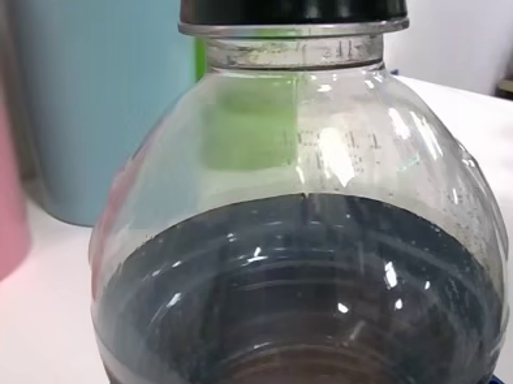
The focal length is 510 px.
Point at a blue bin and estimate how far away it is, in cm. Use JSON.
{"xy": [94, 55], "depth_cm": 39.5}
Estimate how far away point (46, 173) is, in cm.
44.9
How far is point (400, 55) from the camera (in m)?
1.062
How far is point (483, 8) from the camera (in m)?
1.282
